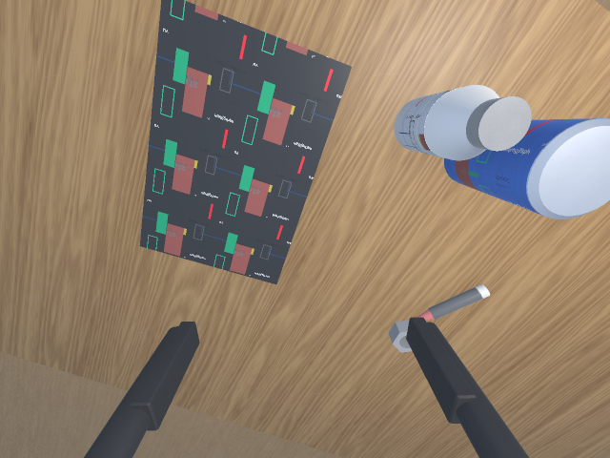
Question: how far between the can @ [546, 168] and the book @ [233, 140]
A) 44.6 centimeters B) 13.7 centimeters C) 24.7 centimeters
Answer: C

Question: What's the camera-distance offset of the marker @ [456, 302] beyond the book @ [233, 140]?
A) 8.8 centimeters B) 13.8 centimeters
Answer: A

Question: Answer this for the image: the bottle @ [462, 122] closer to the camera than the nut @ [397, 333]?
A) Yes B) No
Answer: A

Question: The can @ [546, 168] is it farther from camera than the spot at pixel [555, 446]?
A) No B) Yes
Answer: A

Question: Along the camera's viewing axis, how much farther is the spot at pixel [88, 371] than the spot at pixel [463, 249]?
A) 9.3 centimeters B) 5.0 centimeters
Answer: A

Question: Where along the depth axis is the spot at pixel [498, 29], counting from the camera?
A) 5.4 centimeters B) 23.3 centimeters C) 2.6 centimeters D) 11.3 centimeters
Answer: B

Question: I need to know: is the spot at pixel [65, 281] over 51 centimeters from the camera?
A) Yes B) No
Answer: B

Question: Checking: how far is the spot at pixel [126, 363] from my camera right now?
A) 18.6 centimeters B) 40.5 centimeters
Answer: B

